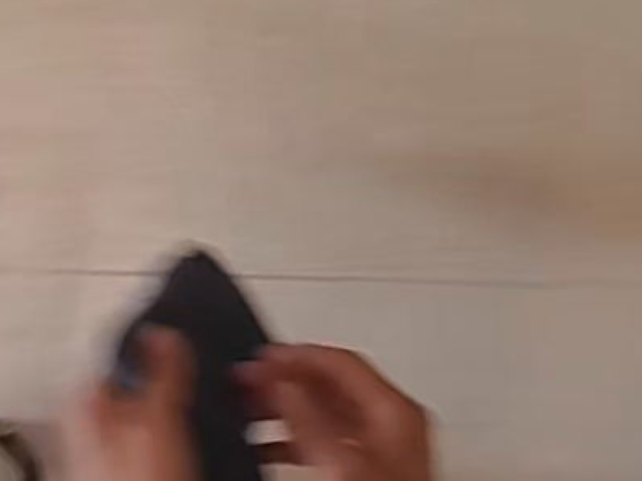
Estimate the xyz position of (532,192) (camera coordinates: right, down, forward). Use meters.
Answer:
(0.335, -0.074, 1.542)

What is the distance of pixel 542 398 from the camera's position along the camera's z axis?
1.574 meters

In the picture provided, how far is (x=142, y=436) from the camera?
0.440 metres

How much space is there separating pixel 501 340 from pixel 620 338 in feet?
0.677

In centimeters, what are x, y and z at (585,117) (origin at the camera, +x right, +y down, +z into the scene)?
(39.5, -18.0, 145.7)

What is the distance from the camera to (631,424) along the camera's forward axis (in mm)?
1469

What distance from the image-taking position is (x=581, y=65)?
4.647 ft

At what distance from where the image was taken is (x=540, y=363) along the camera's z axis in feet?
5.147

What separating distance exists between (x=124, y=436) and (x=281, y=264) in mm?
1199

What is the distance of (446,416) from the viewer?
5.551 ft

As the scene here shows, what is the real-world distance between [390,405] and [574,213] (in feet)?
3.575

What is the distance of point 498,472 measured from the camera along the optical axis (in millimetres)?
1661

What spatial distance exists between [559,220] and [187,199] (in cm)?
57.2

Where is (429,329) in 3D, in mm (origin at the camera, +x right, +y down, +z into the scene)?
(186, 152, 1636)

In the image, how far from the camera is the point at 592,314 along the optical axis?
148.0 centimetres

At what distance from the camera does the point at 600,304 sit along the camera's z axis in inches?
57.85
